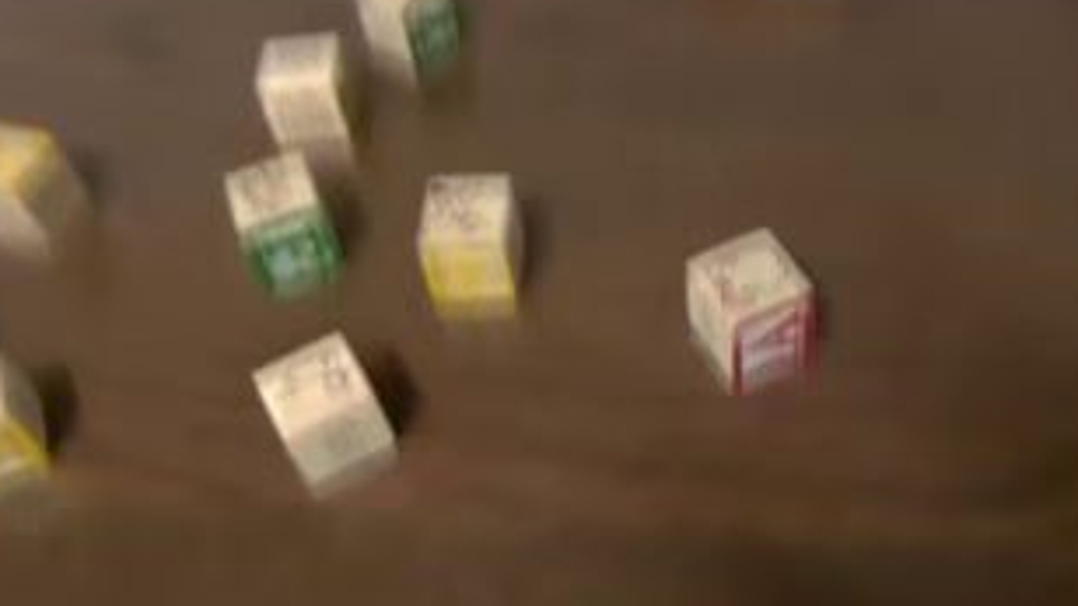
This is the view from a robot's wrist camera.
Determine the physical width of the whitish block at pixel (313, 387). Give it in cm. About 2.9 cm.
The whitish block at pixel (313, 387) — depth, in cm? About 34.6 cm.
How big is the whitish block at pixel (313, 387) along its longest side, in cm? About 4.4 cm.
